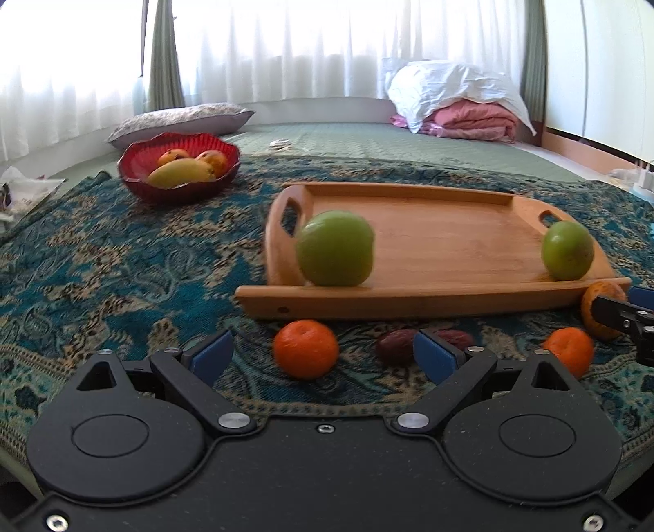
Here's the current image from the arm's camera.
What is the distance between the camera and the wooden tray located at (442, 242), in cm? Close to 30.0 cm.
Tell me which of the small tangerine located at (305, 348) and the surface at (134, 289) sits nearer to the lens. The small tangerine located at (305, 348) is closer to the camera.
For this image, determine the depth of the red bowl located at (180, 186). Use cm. Around 39.3 cm.
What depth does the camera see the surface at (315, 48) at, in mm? I'd say 1395 mm.
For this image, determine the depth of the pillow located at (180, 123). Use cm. Roughly 111.3 cm from the viewpoint.
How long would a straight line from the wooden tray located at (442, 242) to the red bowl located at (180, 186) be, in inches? Roughly 13.8 in in a straight line.
